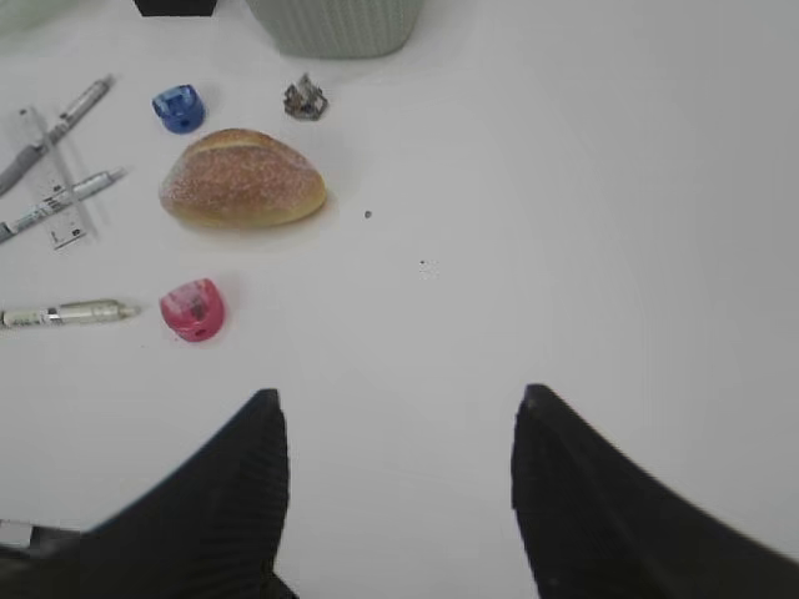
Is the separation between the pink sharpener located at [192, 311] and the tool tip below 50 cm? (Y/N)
Y
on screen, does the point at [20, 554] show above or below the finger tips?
Below
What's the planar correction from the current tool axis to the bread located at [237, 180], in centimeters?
Left by 9.8 cm / down by 3.6 cm
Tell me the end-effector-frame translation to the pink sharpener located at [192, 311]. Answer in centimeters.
Left by 13.0 cm / down by 11.6 cm / forward by 26.4 cm
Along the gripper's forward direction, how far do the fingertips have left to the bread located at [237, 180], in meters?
Roughly 0.296 m
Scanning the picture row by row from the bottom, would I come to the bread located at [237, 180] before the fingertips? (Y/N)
N
